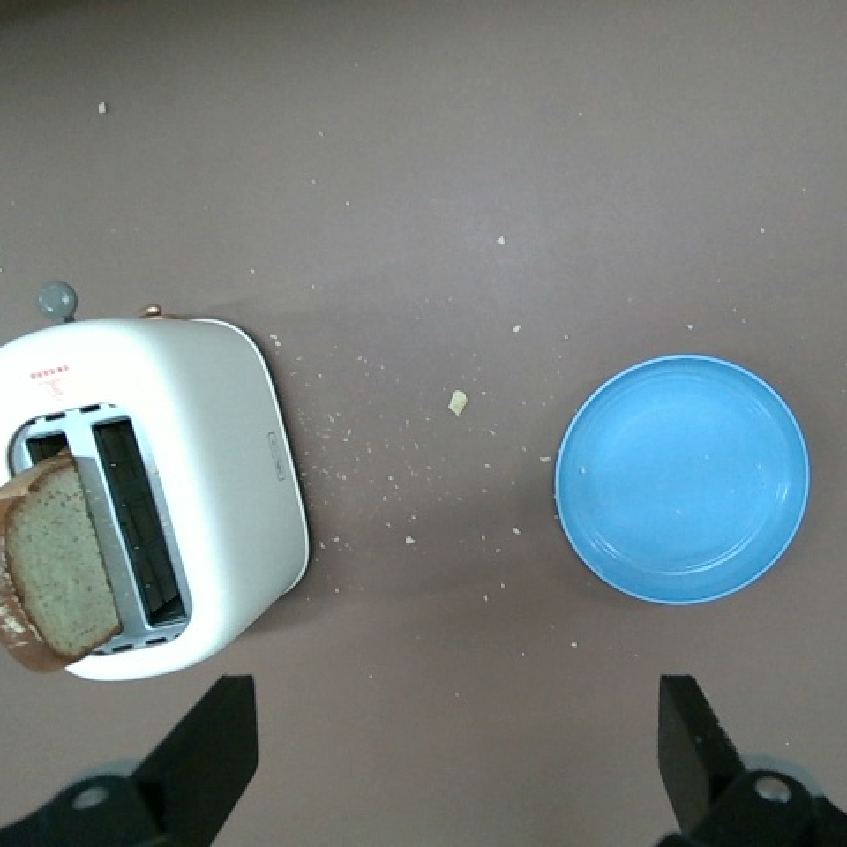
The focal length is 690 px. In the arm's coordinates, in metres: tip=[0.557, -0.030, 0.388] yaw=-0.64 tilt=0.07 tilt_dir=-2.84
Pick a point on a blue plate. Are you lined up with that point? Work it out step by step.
Blue plate: pixel (683, 475)
Going straight down, the gripper lands at: (512, 435)
Gap right in the image ≈ 0.137 m
Gap up in the image ≈ -0.032 m
Image right, in the arm's axes = (cos(yaw), sin(yaw)) = (cos(-0.64), sin(-0.64)) = (0.802, -0.597)
Image up, in the arm's axes = (-sin(yaw), cos(yaw)) = (0.597, 0.802)
Move = gap right · image right + gap up · image up = 0.137 · (0.802, -0.597) + (-0.032) · (0.597, 0.802) = (0.091, -0.107) m
Goal = tip + move = (0.557, -0.030) + (0.091, -0.107) = (0.648, -0.137) m
Length of the move = √(0.091² + (-0.107)²) = 0.140 m
Lined up (within 0.02 m)? 0.140 ≥ 0.02, so no
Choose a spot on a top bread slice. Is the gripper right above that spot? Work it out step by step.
Top bread slice: pixel (32, 554)
Going straight down, the gripper lands at: (512, 435)
Gap right in the image ≈ -0.245 m
Gap up in the image ≈ -0.026 m
Image right, in the arm's axes = (cos(yaw), sin(yaw)) = (cos(-0.64), sin(-0.64)) = (0.802, -0.597)
Image up, in the arm's axes = (-sin(yaw), cos(yaw)) = (0.597, 0.802)
Move = gap right · image right + gap up · image up = -0.245 · (0.802, -0.597) + (-0.026) · (0.597, 0.802) = (-0.212, 0.125) m
Goal = tip + move = (0.557, -0.030) + (-0.212, 0.125) = (0.345, 0.095) m
Length of the move = √((-0.212)² + 0.125²) = 0.246 m
Lined up (within 0.02 m)? 0.246 ≥ 0.02, so no
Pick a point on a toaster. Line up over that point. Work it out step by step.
Toaster: pixel (163, 404)
Going straight down, the gripper lands at: (512, 435)
Gap right in the image ≈ -0.200 m
Gap up in the image ≈ 0.046 m
Image right, in the arm's axes = (cos(yaw), sin(yaw)) = (cos(-0.64), sin(-0.64)) = (0.802, -0.597)
Image up, in the arm's axes = (-sin(yaw), cos(yaw)) = (0.597, 0.802)
Move = gap right · image right + gap up · image up = -0.200 · (0.802, -0.597) + 0.046 · (0.597, 0.802) = (-0.133, 0.156) m
Goal = tip + move = (0.557, -0.030) + (-0.133, 0.156) = (0.424, 0.126) m
Length of the move = √((-0.133)² + 0.156²) = 0.205 m
Already lined up (within 0.02 m)? 0.205 ≥ 0.02, so no
